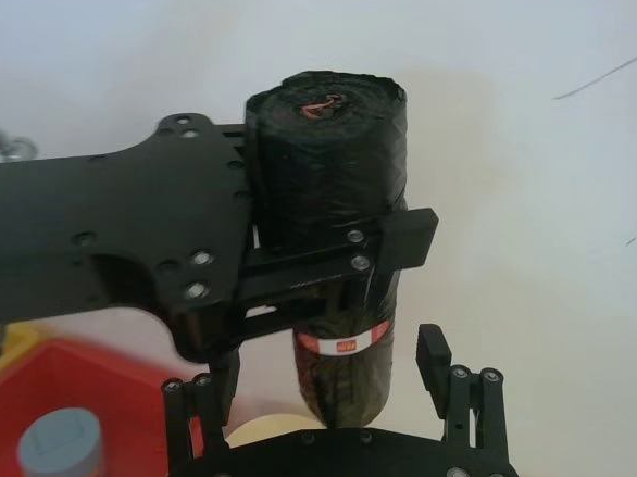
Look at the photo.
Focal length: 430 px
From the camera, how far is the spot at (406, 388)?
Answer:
around 30.9 centimetres
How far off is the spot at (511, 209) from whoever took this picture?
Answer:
around 23.3 centimetres
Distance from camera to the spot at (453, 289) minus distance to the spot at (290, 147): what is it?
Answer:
around 17.1 centimetres
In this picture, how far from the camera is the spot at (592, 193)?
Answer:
around 21.8 centimetres
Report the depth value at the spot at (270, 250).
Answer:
around 10.8 centimetres
